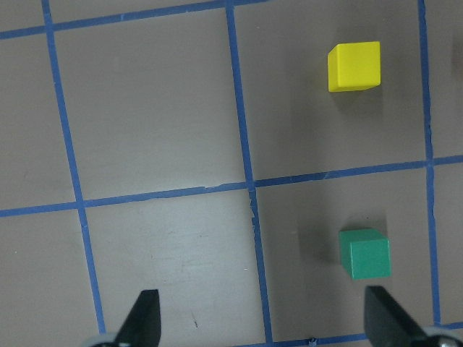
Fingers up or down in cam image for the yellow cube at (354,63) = up
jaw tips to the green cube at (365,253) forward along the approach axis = 25.0 cm
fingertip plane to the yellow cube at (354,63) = 24.8 cm
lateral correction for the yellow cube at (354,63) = right by 12.6 cm
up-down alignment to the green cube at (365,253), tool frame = down by 6.8 cm
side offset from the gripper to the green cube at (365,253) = right by 14.9 cm
